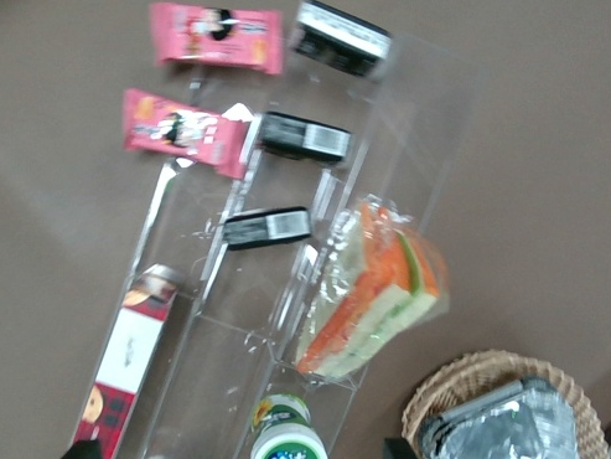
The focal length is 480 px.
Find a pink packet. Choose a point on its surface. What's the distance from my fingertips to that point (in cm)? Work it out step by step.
Where the fingertips would meet: pixel (246, 442), depth: about 15.5 cm
Pink packet: pixel (190, 32), depth: about 44.5 cm
Ahead = object depth - fingertip depth = 44.5 - 15.5 = 29.0 cm
Right of the fingertips: about -7.1 cm
Down from the fingertips: about -28.4 cm
Distance = sqrt(ahead^2 + right^2 + down^2) = sqrt(29.0^2 + (-7.1)^2 + (-28.4)^2) = 41.2 cm
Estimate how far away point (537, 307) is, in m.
0.576
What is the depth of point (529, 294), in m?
0.573
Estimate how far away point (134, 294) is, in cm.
43.4
